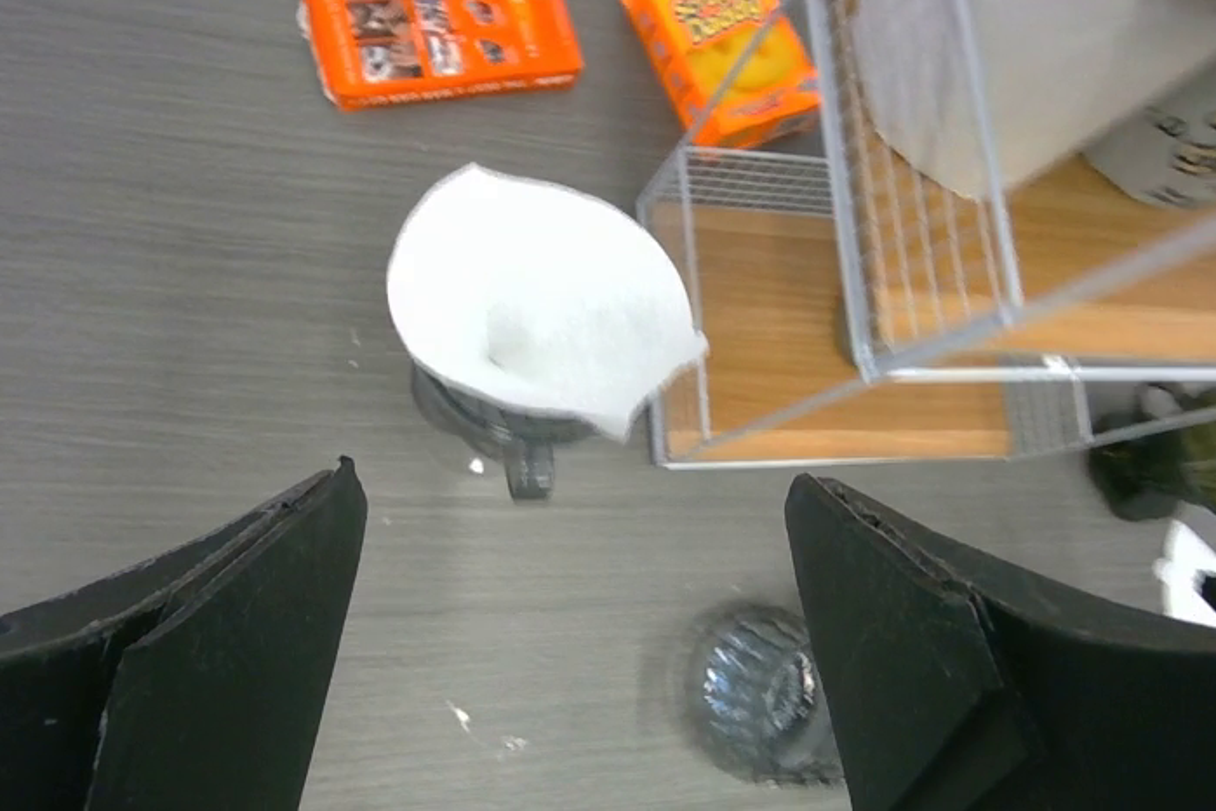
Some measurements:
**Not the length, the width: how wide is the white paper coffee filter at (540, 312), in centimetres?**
About 12 centimetres.

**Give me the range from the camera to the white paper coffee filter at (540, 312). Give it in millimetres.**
About 277 millimetres.

